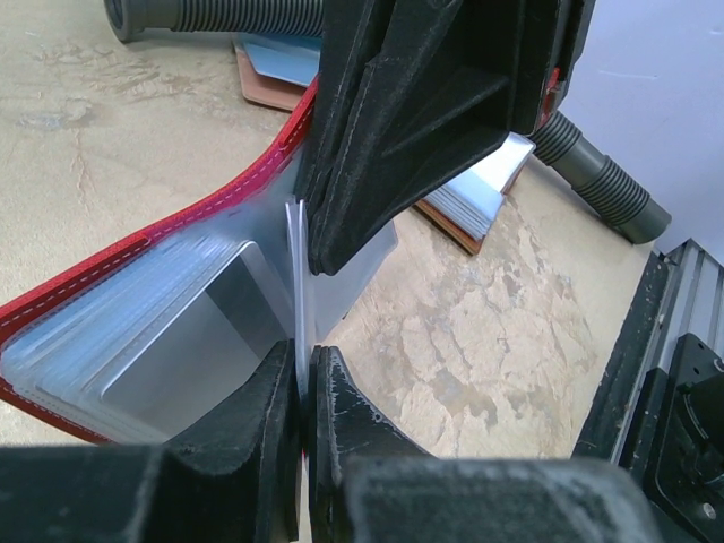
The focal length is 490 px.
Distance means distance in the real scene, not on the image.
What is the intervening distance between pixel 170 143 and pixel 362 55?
215mm

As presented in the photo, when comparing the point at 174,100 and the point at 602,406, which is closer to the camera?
the point at 174,100

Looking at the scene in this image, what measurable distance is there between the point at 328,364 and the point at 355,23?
8.9 centimetres

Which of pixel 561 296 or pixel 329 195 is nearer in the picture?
pixel 329 195

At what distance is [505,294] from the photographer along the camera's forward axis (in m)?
0.38

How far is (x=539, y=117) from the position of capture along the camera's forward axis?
16.2cm

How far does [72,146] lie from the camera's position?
269 millimetres

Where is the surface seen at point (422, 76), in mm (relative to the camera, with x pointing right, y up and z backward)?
(17, 54, -136)

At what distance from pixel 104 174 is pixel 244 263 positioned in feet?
0.61

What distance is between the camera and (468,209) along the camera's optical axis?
38.5 centimetres

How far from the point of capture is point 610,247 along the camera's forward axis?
0.51 m

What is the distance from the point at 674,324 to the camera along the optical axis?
1.552ft

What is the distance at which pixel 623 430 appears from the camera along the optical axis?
35.6 centimetres

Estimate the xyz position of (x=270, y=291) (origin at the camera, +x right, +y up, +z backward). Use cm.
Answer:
(-2.7, -0.6, -14.4)

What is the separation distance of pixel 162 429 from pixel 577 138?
19.22 inches

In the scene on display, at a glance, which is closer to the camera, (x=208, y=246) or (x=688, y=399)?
(x=208, y=246)

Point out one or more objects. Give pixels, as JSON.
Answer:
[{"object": "thin pale blue-grey card", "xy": [301, 283]}]

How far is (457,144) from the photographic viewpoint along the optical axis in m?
0.17
